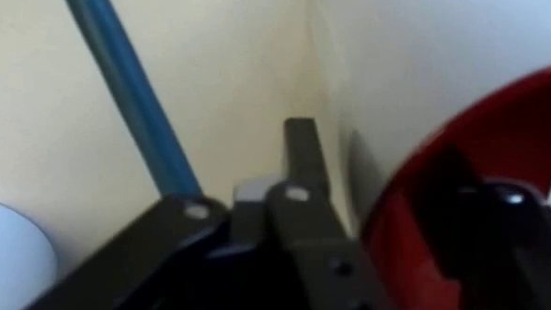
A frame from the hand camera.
Is distance camera to the broken cup at (439, 11) smaller than 20 cm? True or false?
True.
Is distance camera to point (467, 164) smaller than 20 cm? True or false?
True.
Is distance camera to point (409, 76) smaller than 8 cm? True or false?
False.
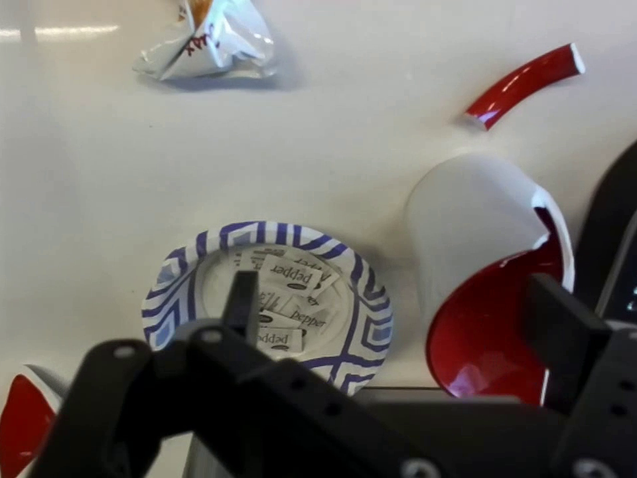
Is distance camera to the plate at (373, 325) smaller than 20 cm? True or false?
False.
Is distance camera to the desk at (298, 153) smaller than 12 cm? True or false?
False.
Is distance camera to point (150, 154) smaller than 50 cm? True or false?
True.
